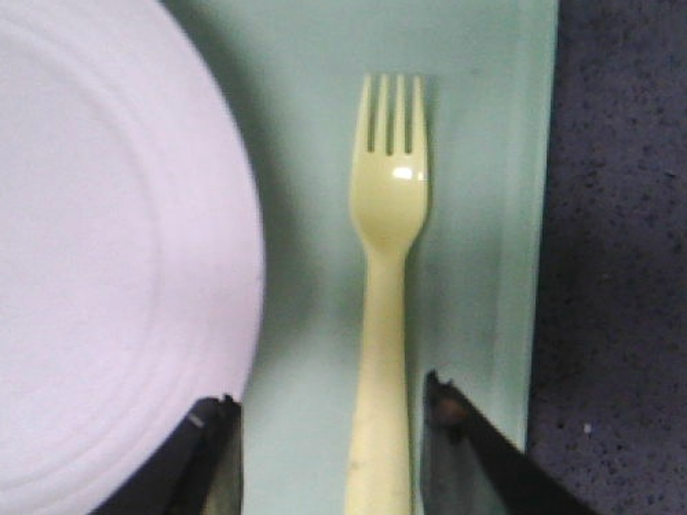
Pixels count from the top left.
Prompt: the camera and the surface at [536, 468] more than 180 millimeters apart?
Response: no

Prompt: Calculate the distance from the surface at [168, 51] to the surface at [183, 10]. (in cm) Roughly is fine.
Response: 3 centimeters

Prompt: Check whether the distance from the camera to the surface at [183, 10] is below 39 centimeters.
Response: yes

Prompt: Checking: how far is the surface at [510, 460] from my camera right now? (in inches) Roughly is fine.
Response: 3 inches

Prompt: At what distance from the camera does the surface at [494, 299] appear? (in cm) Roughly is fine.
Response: 23 centimeters

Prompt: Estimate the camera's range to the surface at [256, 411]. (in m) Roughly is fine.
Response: 0.23 meters

